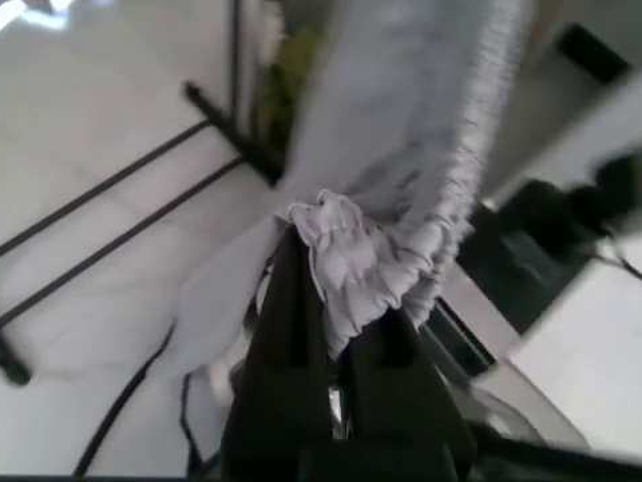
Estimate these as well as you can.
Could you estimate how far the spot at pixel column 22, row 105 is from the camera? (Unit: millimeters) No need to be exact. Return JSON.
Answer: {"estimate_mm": 1051}
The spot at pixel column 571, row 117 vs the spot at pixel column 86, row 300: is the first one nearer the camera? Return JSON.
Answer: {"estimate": false}
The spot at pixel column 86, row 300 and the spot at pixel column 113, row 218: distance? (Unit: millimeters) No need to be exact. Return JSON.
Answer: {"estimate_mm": 202}
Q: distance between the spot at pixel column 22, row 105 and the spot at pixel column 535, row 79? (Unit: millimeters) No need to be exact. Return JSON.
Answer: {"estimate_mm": 1514}
